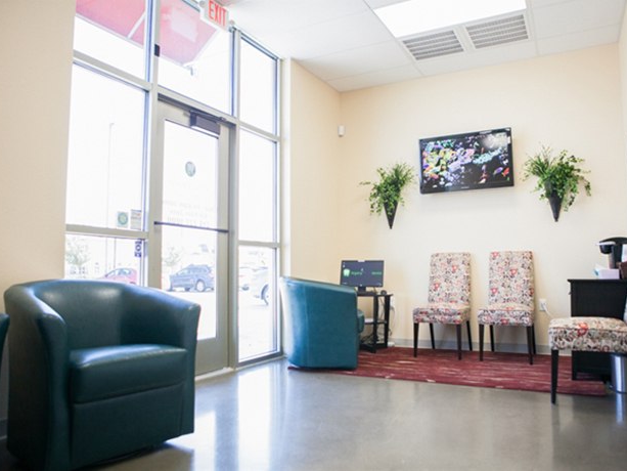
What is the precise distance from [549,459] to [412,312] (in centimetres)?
309

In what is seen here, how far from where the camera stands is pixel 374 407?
3.12 m

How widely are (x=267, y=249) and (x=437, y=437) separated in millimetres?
2871

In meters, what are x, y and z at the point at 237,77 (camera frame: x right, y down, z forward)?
(-0.69, -1.45, 4.58)

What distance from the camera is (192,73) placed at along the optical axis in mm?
4189

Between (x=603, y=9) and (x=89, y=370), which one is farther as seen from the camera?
(x=603, y=9)

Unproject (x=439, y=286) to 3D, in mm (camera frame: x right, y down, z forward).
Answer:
(1349, 543, 5297)

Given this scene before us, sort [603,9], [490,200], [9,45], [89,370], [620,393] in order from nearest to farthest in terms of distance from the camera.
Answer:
[89,370] < [9,45] < [620,393] < [603,9] < [490,200]

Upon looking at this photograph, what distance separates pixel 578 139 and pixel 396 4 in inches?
91.8

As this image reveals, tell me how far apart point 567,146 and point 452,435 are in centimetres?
362

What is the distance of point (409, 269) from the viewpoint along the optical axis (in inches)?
224

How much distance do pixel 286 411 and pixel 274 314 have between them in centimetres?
206

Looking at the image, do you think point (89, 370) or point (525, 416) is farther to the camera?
point (525, 416)

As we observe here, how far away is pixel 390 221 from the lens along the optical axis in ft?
19.0

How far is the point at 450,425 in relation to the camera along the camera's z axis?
273 centimetres

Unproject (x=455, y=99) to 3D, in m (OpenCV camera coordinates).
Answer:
(1.60, -1.53, 5.56)

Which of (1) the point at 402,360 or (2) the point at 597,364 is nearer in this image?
(2) the point at 597,364

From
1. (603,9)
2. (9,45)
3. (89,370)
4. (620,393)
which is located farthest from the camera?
(603,9)

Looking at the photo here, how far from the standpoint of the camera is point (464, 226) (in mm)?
5415

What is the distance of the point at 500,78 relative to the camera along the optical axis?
17.6 feet

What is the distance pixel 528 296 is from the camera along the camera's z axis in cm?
485

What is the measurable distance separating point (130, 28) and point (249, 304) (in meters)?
2.51

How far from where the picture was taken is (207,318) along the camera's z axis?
13.8ft
